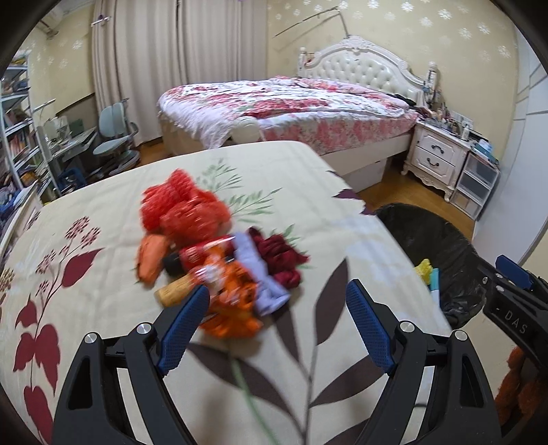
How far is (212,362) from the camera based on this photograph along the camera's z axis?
12.4cm

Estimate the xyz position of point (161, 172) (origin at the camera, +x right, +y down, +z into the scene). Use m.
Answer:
(-0.209, -0.107, 0.334)

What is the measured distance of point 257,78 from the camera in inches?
102.07

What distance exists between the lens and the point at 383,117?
40.47 inches

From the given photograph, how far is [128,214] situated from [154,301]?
6.38 inches

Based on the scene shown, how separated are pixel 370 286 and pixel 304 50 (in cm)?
322.7

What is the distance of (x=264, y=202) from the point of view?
0.852ft

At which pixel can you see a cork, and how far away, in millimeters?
[175, 291], 141 millimeters

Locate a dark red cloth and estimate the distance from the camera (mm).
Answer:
(281, 257), 172 mm

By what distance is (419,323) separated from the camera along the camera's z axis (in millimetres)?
145

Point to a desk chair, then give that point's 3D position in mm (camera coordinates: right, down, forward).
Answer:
(113, 137), at (-1825, -1049, 1668)

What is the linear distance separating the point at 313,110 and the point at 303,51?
95.46 inches

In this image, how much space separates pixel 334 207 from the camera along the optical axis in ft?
0.844

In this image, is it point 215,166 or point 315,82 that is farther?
point 315,82

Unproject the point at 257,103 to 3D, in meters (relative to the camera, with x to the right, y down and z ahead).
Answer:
(-0.068, -0.487, 0.700)

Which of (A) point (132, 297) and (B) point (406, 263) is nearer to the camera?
(A) point (132, 297)

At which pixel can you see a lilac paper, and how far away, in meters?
(264, 274), 0.161 meters

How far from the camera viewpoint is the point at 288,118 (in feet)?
2.252

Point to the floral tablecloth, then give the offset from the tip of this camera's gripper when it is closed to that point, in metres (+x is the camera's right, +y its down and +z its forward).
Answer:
[103, 212], offset (-0.276, -0.063, 0.123)

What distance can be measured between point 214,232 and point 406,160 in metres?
1.956

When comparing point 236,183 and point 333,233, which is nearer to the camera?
point 333,233

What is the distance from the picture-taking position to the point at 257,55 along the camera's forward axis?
2.326m

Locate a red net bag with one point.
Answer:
(182, 209)
